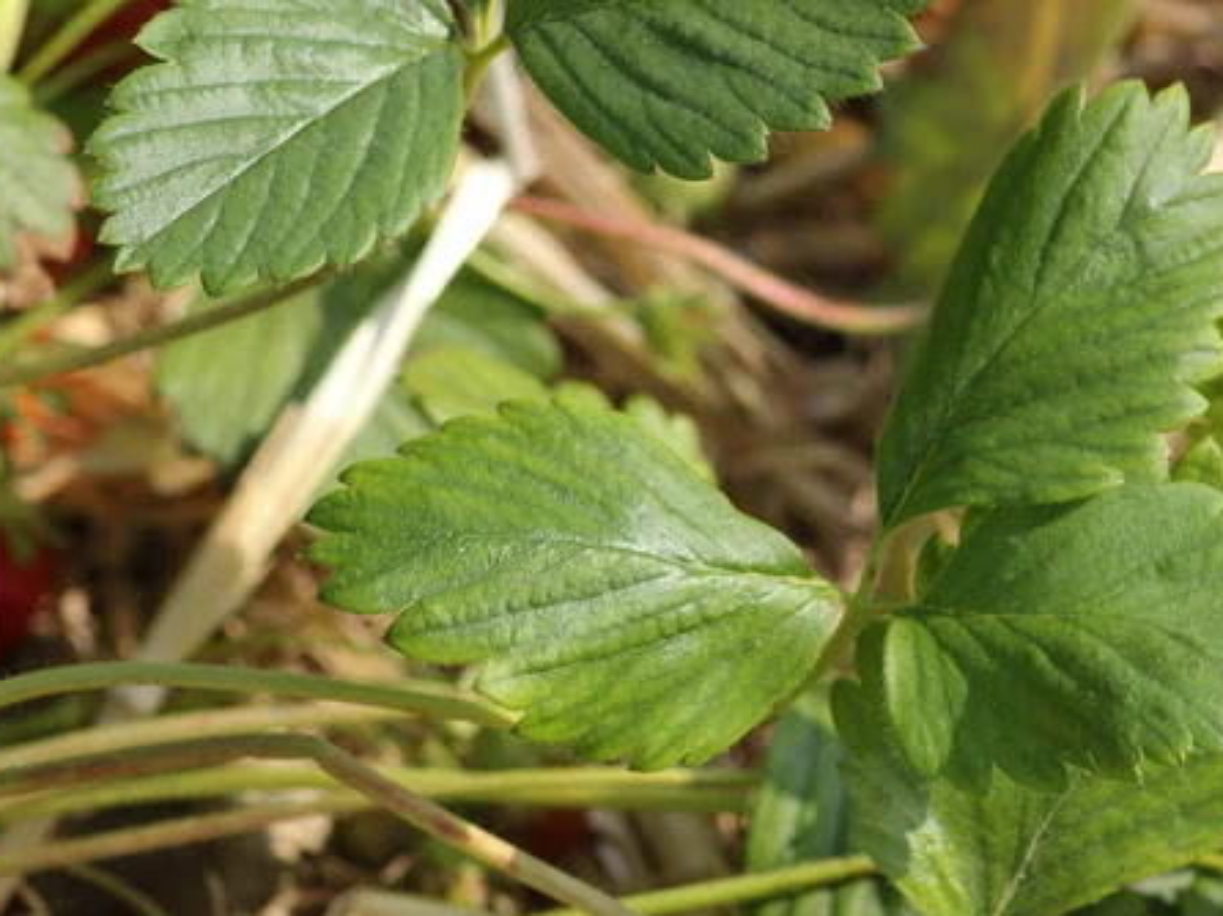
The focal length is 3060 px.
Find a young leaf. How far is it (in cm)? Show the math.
Location: (579, 582)
Edge pixels: (333, 495), (810, 665)
Apparent size = √((810 - 333)² + (665 - 495)²) = 506 px
Actual size ≈ 5.0 cm
Distance = focal length · actual size / apparent size = 3060 · 5.0 / 506 = 30.2 cm
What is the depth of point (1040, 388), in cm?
30.5
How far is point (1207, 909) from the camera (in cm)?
34.2
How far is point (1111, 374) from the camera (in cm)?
30.3
